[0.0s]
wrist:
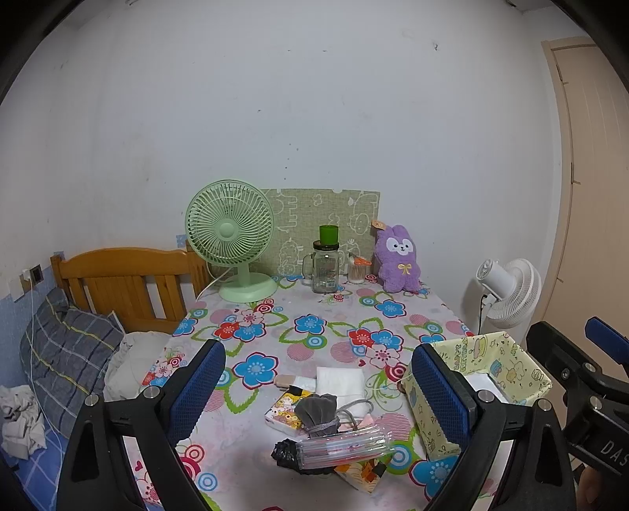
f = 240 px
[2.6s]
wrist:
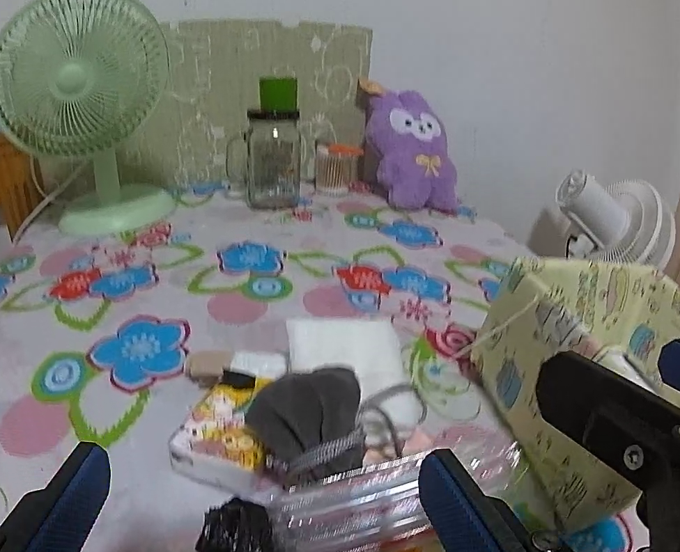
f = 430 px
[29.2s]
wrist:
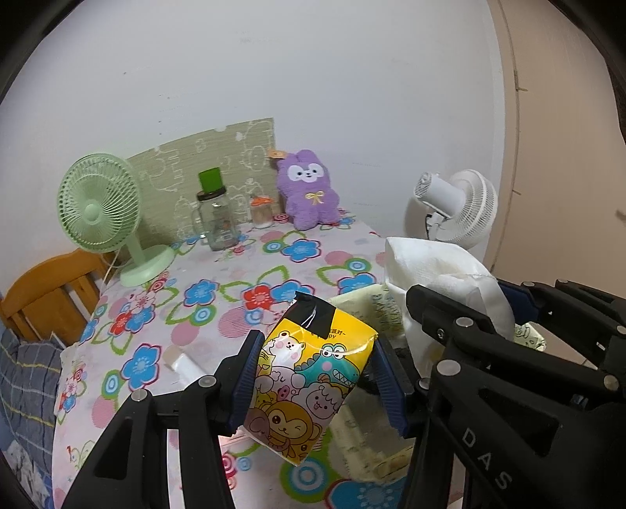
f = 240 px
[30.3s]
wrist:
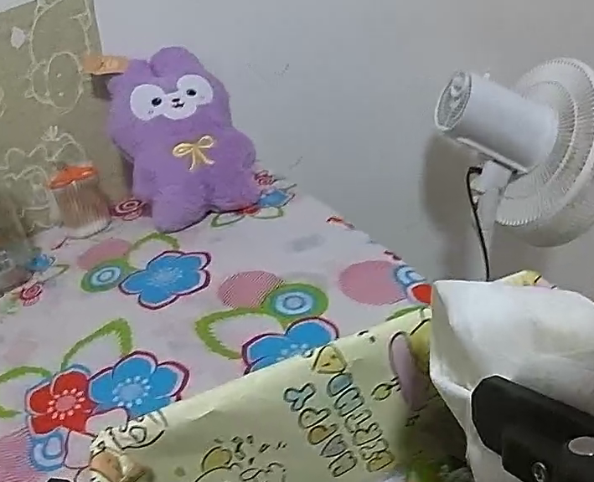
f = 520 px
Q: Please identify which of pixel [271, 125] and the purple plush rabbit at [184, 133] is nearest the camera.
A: The purple plush rabbit at [184, 133].
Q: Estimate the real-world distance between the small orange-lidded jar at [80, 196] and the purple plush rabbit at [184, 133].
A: 135mm.
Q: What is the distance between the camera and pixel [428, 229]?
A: 893mm.
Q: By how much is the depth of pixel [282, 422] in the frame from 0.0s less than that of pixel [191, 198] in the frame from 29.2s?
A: 297mm.
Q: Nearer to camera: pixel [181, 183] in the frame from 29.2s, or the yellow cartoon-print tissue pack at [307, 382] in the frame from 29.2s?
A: The yellow cartoon-print tissue pack at [307, 382] in the frame from 29.2s.
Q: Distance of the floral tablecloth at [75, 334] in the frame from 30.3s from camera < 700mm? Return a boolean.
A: True
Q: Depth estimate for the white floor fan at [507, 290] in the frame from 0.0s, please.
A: 688mm.
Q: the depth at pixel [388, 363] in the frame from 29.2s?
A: 90mm.
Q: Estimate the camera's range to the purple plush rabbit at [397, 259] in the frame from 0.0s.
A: 692mm.
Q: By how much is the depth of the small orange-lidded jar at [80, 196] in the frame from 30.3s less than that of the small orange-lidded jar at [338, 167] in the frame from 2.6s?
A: 125mm.
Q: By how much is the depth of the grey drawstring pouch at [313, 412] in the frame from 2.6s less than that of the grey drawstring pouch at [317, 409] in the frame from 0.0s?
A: 76mm.
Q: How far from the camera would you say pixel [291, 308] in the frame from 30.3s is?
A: 378mm.
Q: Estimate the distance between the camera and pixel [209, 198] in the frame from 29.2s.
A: 465mm.
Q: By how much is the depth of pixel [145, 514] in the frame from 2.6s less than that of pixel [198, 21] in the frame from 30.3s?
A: 416mm.
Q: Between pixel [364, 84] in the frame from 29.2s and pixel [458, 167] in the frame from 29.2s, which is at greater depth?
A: Pixel [458, 167] in the frame from 29.2s.
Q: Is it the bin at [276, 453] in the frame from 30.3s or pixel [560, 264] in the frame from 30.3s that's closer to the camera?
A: The bin at [276, 453] in the frame from 30.3s.
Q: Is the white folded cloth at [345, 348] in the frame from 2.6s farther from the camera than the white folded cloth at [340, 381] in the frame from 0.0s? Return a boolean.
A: False
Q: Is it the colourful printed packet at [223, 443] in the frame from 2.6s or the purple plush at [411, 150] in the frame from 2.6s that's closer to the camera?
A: The colourful printed packet.
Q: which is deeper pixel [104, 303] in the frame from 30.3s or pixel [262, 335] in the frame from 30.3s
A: Pixel [104, 303] in the frame from 30.3s.
